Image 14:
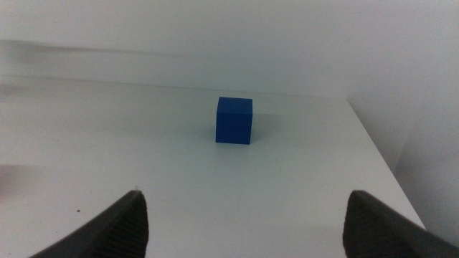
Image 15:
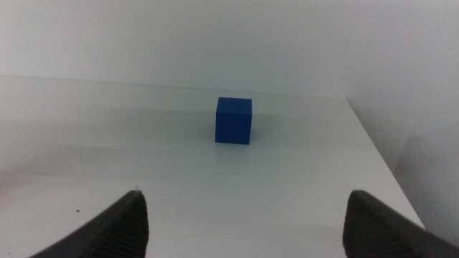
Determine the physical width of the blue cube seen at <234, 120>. 5.0 centimeters
